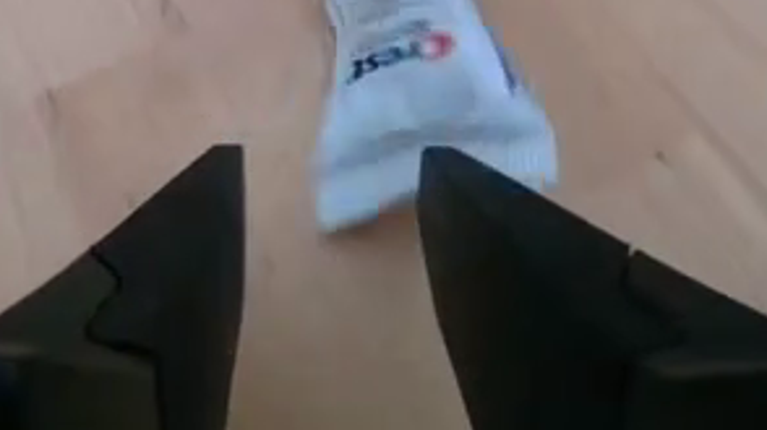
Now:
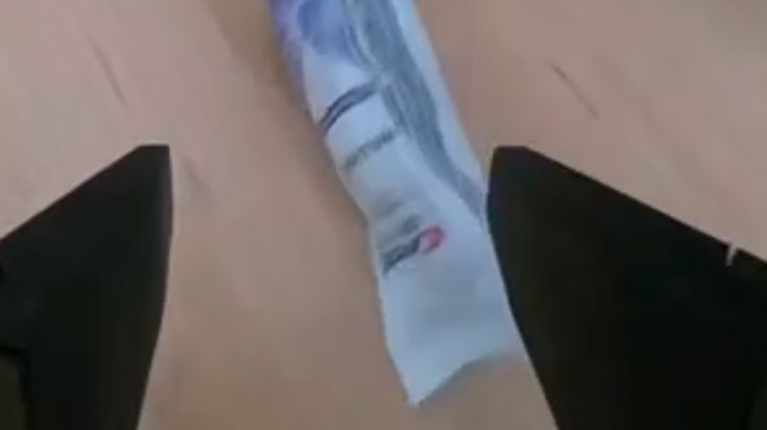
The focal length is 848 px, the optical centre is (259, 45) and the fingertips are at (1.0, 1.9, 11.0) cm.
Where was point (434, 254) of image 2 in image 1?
[437, 61]
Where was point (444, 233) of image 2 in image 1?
[454, 40]
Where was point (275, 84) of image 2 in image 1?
out of view
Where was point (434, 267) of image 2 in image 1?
[426, 77]
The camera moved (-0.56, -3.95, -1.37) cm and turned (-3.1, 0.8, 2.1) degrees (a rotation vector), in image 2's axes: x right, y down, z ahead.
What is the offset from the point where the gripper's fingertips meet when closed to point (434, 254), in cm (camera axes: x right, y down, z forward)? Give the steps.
Match in image 1: (437, 61)
Lens distortion: small
Corrected for the turn = (437, 61) rotated by (3.1, -0.8, -2.1) degrees = (424, 9)
Shift in y = 9 - 254 = -245 px
Pixels from centre = 9 - 45 = -36 px
Depth = (focal length * move down - pixels from centre * move ahead) / shift = (848 * (-3.95) - (-36) * (-1.37)) / (-245) = (-3349.6 - 49.32) / (-245) = -3398.92 / (-245) = 13.9 cm
Right of the camera = (x - centre x) * depth / focal length = (434 - 259) * 13.9 / 848 = 2.9 cm
Down from the camera = (y - centre y) * depth / focal length = (254 - 45) * 13.9 / 848 = 3.4 cm
Offset = (right, down, depth) - fingertips = (2.9, 3.4, 13.9) - (1.0, 1.9, 11.0) = (1.9, 1.5, 2.9) cm
Between the fingers? no
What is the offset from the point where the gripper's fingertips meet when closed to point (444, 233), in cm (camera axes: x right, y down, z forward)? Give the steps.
Match in image 1: (454, 40)
Lens distortion: small
Corrected for the turn = (454, 40) rotated by (3.1, -0.8, -2.1) degrees = (441, -13)
Shift in y = -13 - 233 = -246 px
Pixels from centre = -13 - 45 = -58 px
Depth = (focal length * move down - pixels from centre * move ahead) / shift = (848 * (-3.95) - (-58) * (-1.37)) / (-246) = (-3349.6 - 79.46) / (-246) = -3429.06 / (-246) = 13.9 cm
Right of the camera = (x - centre x) * depth / focal length = (444 - 259) * 13.9 / 848 = 3.0 cm
Down from the camera = (y - centre y) * depth / focal length = (233 - 45) * 13.9 / 848 = 3.1 cm
Offset = (right, down, depth) - fingertips = (3.0, 3.1, 13.9) - (1.0, 1.9, 11.0) = (2.0, 1.2, 2.9) cm
Between the fingers? no
